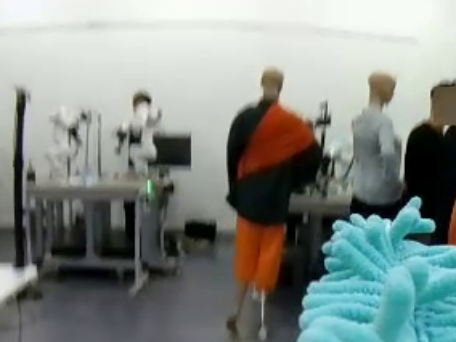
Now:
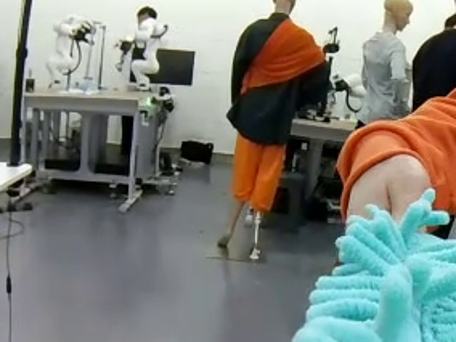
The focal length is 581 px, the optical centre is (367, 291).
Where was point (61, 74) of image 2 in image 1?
[61, 163]
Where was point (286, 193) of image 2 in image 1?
[290, 268]
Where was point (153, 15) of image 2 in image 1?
[147, 100]
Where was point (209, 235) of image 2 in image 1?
[217, 315]
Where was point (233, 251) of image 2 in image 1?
[242, 330]
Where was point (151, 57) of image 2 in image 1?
[148, 143]
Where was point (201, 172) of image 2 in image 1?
[206, 251]
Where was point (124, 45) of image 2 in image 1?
[120, 133]
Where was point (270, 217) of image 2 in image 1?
[275, 294]
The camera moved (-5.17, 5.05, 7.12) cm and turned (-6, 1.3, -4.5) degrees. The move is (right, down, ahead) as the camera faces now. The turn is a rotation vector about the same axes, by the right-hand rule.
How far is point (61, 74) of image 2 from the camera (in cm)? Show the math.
Same point in image 1: (61, 163)
Lens distortion: too large to triangulate
Depth ≈ 413.8 cm
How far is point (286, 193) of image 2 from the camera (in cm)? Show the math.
Same point in image 1: (290, 268)
Lens distortion: small
Corrected for the turn = (290, 268) rotated by (6, -1.3, 4.5) degrees = (280, 200)
Parallax in y = 200 − 193 = 7 px, too small to triangulate
Depth ≈ 459.0 cm
